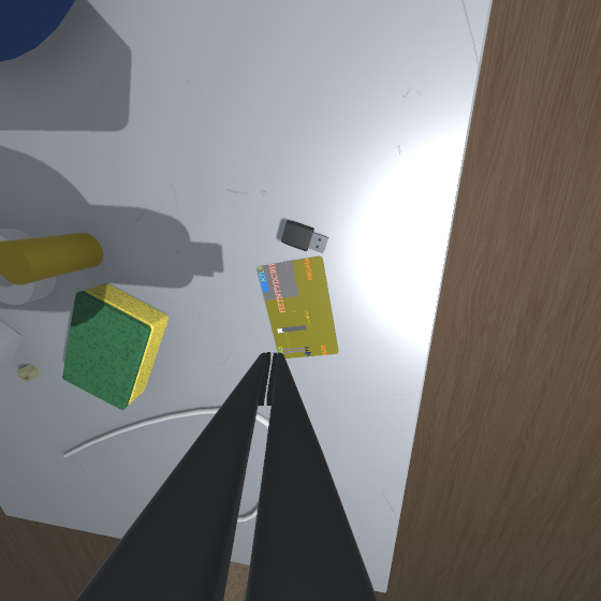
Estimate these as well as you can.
Prompt: What is the distance between the camera and the card located at x=299, y=307, in metres?
Response: 0.217 m

Prompt: Which object lies further away from the lens, the nut located at x=28, y=372 or the plug located at x=303, y=237?
Response: the nut

Prompt: camera to the point at x=37, y=501 distance pls
[metres]
Response: 0.393 m

Prompt: Would the sponge located at x=112, y=345 be more than 0.1 m from the camera in this shot? (yes/no)
Response: yes

Prompt: Which sits in front relative to the camera, the point at x=421, y=208 or the point at x=297, y=295?
Response: the point at x=421, y=208

